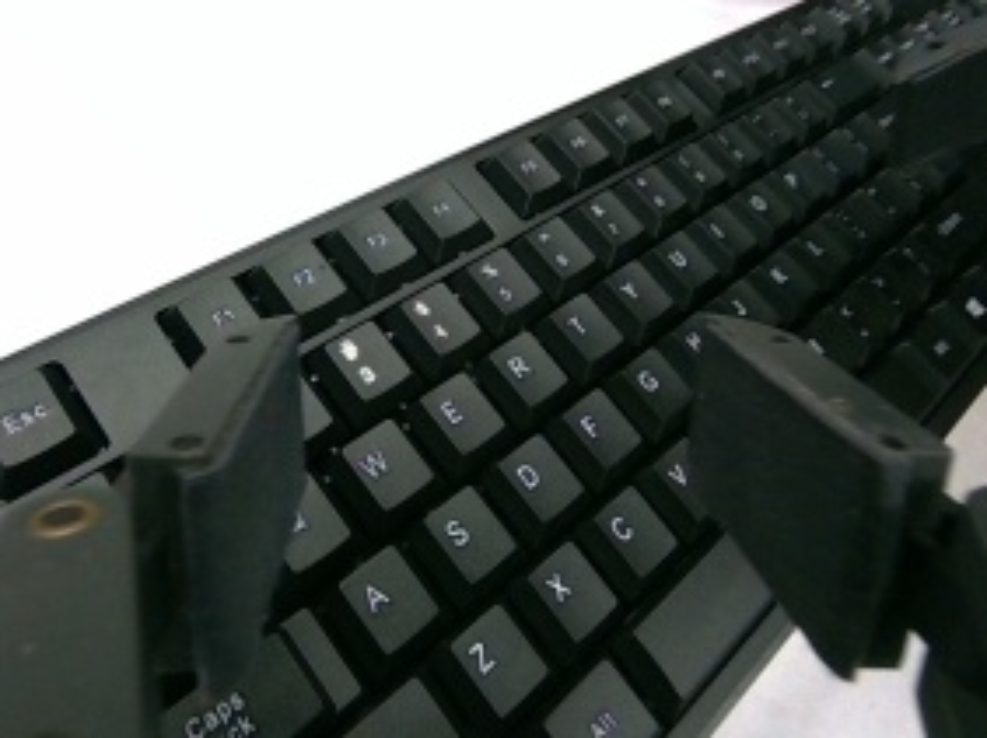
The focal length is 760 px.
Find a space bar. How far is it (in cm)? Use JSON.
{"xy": [680, 641], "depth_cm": 14.0}
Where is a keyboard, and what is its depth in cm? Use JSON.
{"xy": [523, 596], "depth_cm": 13.6}
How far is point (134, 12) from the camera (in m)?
0.212
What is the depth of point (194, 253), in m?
0.177
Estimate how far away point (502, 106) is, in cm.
23.3
